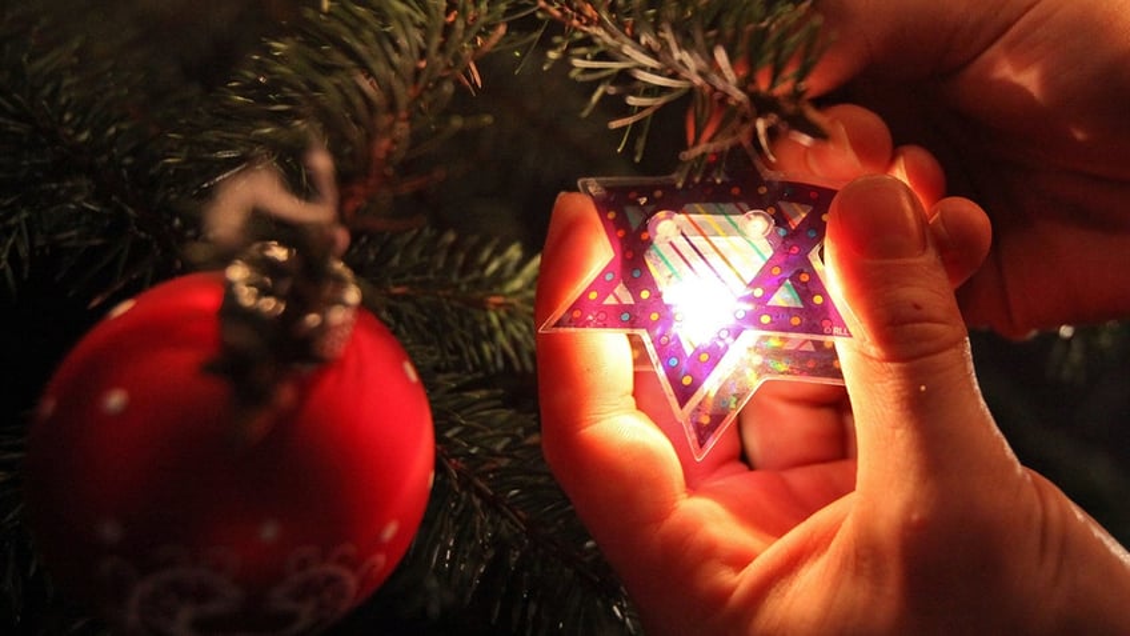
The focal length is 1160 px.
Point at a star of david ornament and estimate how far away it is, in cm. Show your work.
Position in the image: (714, 290)
Opposite edges: (581, 188), (840, 383)
Size in the image = sqrt((840 - 581)^2 + (383 - 188)^2) = 324 px
Actual size ≈ 6.2 cm
Depth = focal length * actual size / size in the image = 1160 * 6.2 / 324 = 22.2 cm
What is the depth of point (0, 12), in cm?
22.1
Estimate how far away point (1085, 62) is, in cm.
24.9
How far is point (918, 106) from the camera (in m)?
0.28
